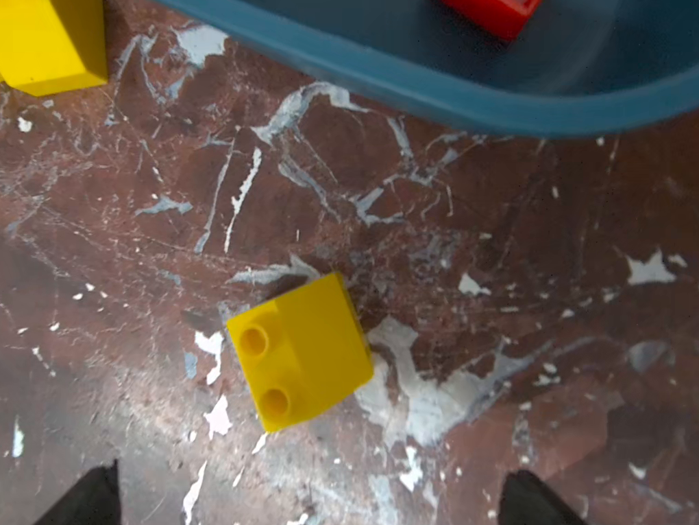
**Question:** how far left right up down to get on the single yellow brick
Answer in cm.
**Answer:** Aligning the claw with the single yellow brick in the gripper frame takes 0.2 cm to the left and 0.2 cm up.

**Question:** How much further along its pointing direction must the tool tip go to reach the level of the single yellow brick? Answer in cm.
**Answer:** The axial distance from the jaws to the single yellow brick is 3.6 cm.

